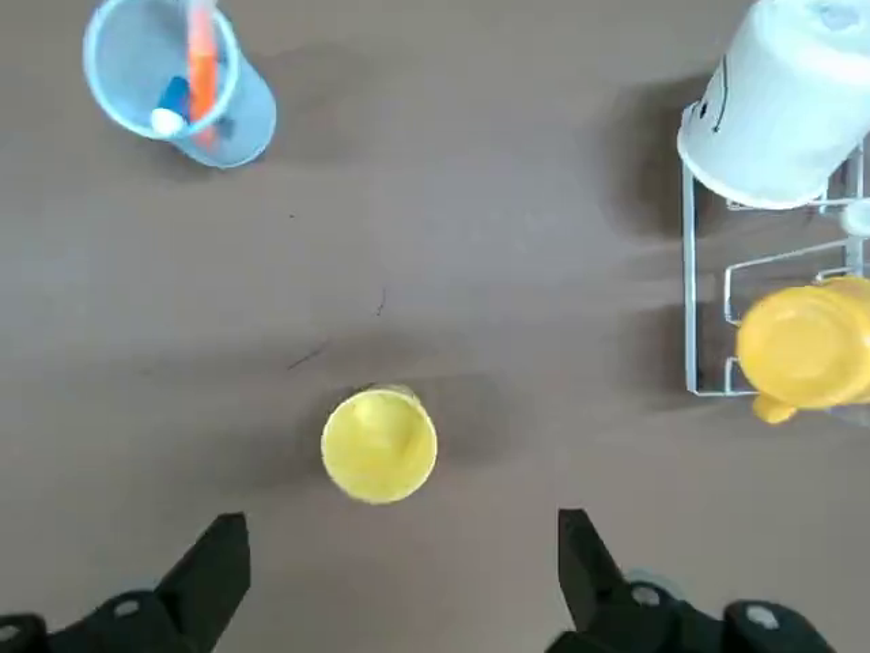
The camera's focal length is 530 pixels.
If I wanted my jaws lined up with the small pale-blue plastic cup at (133, 37), how far would I slide sideways? Use inches. A rough figure will do. Answer in JSON. Count right as positive. Answer: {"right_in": -7}
How far sideways must you move the gripper to be aligned with the yellow IKEA cup at (805, 336)? Use inches. A rough figure will do. Answer in JSON. Count right as positive. Answer: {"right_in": 8}
Robot, how far forward along the gripper's pointing direction is the small pale-blue plastic cup at (133, 37) from your fingertips? Use inches. A rough figure will do. Answer in JSON. Answer: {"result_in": 8}
